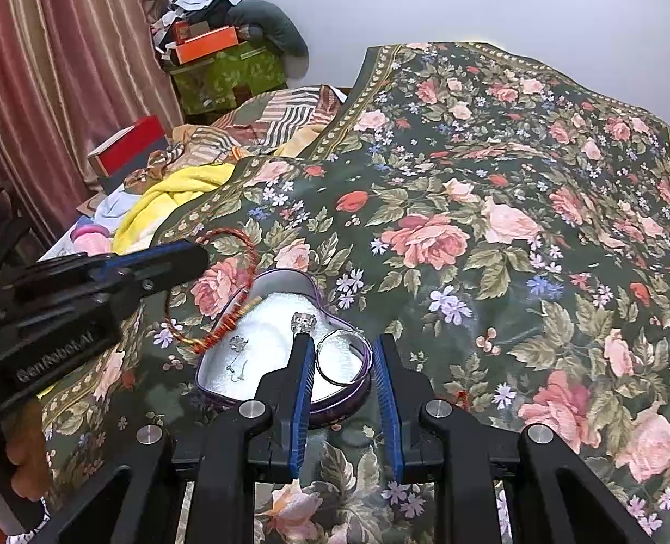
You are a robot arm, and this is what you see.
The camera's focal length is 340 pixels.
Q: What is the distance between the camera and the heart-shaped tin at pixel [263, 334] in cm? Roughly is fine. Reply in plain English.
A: Depth: 21cm.
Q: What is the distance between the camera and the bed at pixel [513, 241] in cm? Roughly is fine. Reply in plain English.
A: Depth: 23cm.
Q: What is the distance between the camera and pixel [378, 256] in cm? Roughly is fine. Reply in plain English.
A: Depth: 24cm.
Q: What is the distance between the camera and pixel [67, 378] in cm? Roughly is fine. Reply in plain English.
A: Depth: 27cm.
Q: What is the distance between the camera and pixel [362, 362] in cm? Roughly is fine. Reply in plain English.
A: Depth: 18cm.
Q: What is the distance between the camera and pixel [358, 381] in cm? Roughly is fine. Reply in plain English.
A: Depth: 17cm.
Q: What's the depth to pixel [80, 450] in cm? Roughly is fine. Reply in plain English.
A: Estimated at 19cm.
